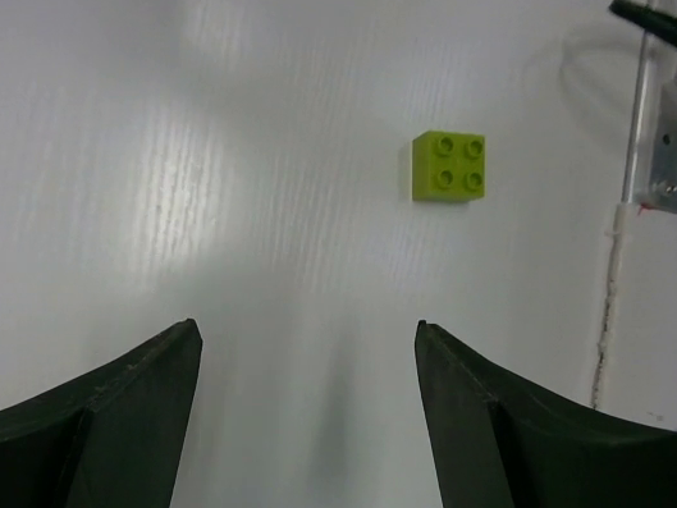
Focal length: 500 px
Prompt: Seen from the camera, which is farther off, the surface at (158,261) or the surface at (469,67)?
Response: The surface at (469,67).

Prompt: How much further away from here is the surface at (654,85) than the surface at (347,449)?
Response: 0.054 m.

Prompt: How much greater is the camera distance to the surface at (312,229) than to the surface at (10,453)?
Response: 0.189 m.

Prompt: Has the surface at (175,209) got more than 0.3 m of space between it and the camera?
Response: Nope.

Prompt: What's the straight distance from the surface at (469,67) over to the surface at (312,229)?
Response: 0.126 m.

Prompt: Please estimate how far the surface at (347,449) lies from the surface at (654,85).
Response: 0.276 m.

